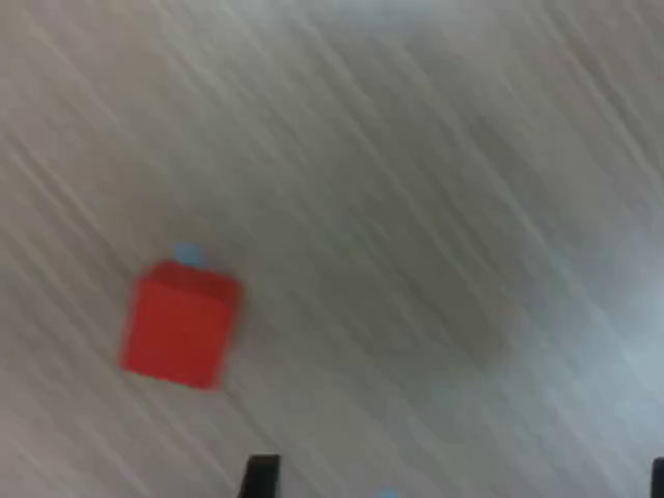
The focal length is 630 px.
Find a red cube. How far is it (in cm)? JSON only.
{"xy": [185, 305], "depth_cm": 16.5}
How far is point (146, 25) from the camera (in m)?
0.18
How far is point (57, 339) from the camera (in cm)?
19.3
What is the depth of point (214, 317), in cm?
16.6
